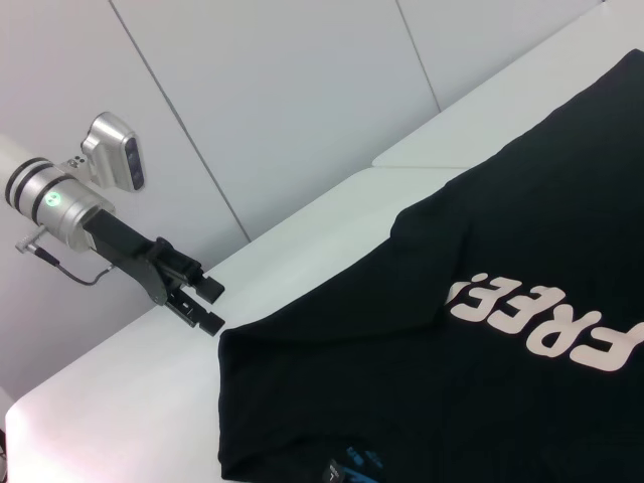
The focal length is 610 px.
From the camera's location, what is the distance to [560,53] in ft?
3.191

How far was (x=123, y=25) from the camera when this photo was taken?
32.48 inches

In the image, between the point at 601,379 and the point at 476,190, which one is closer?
the point at 601,379

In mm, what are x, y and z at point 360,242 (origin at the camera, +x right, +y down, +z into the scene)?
(38, -2, 695)

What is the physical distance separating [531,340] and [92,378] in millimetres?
519

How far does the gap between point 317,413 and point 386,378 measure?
0.186ft

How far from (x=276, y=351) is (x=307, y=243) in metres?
0.241

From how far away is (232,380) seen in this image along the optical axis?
54.1 cm

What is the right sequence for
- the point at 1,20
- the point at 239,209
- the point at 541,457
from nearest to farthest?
the point at 541,457
the point at 1,20
the point at 239,209

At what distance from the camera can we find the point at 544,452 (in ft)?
1.068

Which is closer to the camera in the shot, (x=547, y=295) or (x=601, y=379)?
(x=601, y=379)

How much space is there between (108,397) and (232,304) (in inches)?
6.45

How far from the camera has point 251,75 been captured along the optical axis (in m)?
0.902

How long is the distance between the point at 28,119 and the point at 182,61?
216 mm

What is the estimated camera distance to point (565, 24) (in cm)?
109.8

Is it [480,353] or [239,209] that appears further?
[239,209]

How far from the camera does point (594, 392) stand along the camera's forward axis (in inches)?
13.59

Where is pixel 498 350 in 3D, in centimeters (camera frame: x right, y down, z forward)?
(11.6, 7.3, 41.5)

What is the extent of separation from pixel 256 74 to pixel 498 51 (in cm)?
43.7

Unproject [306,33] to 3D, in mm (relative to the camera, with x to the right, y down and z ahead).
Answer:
(-32, -316, 923)

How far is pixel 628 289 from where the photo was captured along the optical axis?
409 mm

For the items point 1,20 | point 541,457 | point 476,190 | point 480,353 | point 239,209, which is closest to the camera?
point 541,457

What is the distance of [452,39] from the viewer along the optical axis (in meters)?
1.020
